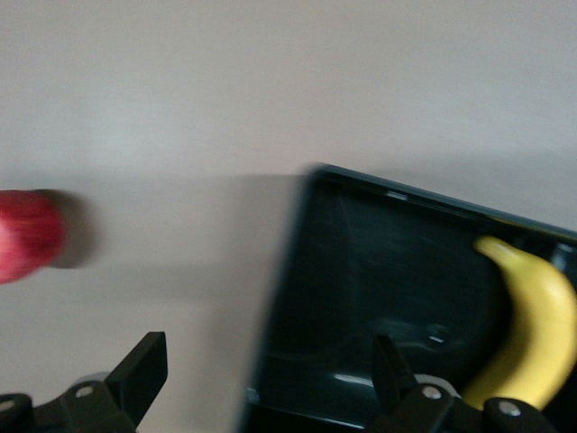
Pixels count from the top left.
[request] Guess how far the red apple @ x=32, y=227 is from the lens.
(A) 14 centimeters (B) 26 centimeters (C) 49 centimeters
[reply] (B) 26 centimeters
